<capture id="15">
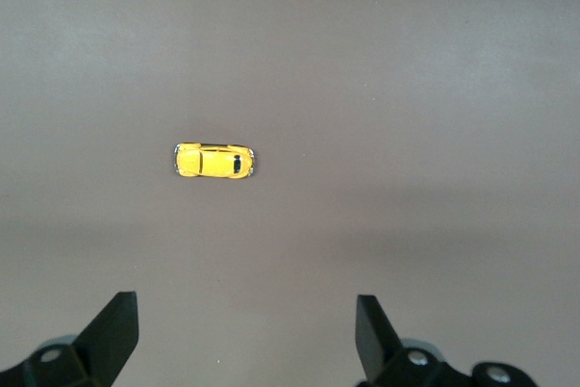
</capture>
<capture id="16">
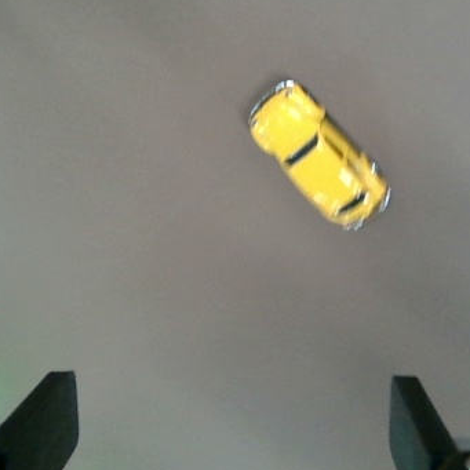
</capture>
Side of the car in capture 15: left.
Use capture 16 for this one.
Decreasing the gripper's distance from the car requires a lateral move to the right.
